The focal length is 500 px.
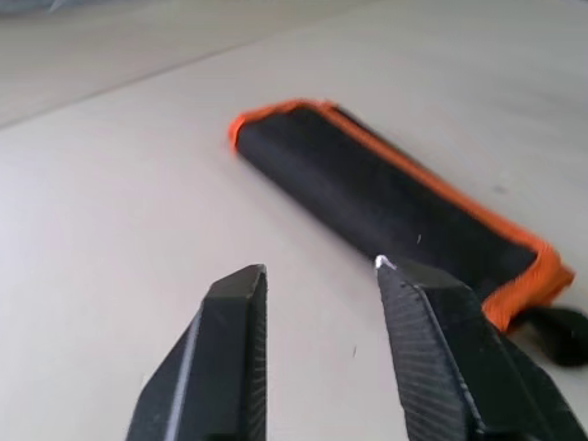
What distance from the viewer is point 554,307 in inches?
7.56

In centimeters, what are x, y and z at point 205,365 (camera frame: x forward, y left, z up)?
(6.4, 1.1, -1.9)

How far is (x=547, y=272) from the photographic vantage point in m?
0.197

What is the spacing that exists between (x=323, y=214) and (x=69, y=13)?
29.9 centimetres

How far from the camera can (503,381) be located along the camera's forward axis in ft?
0.201

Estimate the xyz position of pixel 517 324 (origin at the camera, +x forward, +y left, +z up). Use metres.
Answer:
(0.192, -0.085, -0.039)

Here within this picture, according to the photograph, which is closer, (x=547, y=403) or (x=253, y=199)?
(x=547, y=403)

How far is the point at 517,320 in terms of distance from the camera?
19.2 cm

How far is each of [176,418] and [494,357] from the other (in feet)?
0.132

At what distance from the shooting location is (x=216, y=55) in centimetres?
37.2

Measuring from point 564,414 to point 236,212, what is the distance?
0.195 m

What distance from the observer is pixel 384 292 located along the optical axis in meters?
0.094

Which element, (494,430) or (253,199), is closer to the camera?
(494,430)

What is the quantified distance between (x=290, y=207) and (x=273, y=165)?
2.2 cm

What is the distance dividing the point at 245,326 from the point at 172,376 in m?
0.012

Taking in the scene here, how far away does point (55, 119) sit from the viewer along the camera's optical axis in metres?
0.289

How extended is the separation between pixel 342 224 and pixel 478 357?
16.4cm

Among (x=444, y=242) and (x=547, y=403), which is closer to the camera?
(x=547, y=403)

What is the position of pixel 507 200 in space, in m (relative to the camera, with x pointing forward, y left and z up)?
(0.264, -0.110, 0.010)

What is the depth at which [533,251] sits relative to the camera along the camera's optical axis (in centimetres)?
20.5

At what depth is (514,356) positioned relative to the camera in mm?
65
